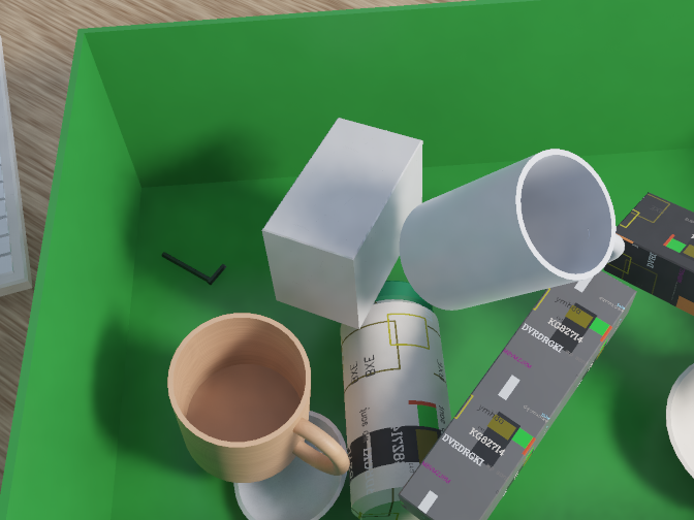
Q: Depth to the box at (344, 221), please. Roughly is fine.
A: It's about 0.54 m away.
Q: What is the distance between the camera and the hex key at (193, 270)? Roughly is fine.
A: Approximately 0.68 m.
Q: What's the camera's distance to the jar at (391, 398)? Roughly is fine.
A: The depth is 0.55 m.
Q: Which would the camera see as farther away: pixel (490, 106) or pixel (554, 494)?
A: The more distant is pixel (490, 106).
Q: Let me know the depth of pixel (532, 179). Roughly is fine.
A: 0.48 m from the camera.
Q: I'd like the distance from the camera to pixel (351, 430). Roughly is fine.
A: 0.56 m from the camera.
